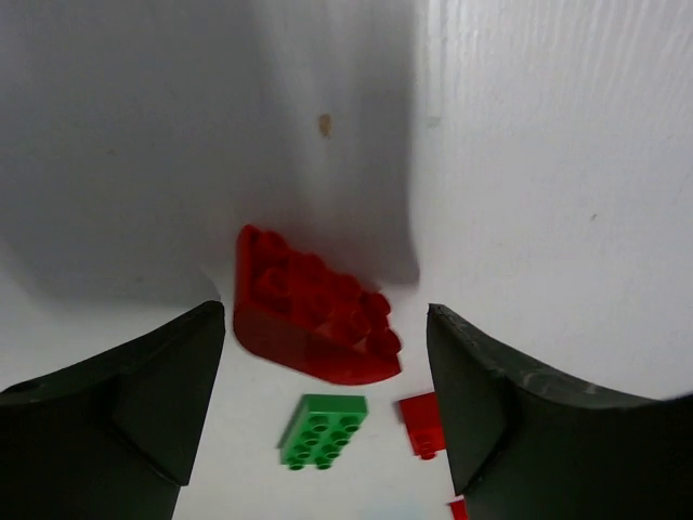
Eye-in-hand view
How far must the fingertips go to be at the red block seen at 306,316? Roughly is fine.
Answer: 3 cm
